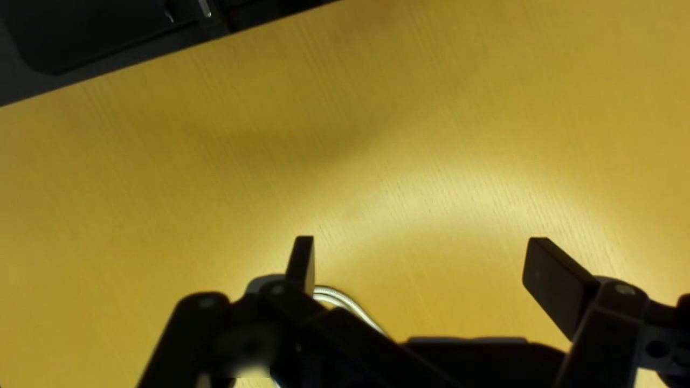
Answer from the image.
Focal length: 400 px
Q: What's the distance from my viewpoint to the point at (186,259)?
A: Approx. 412 mm
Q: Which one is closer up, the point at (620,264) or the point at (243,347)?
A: The point at (243,347)
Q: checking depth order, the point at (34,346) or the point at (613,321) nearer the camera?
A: The point at (613,321)
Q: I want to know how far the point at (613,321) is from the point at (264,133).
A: Approx. 349 mm
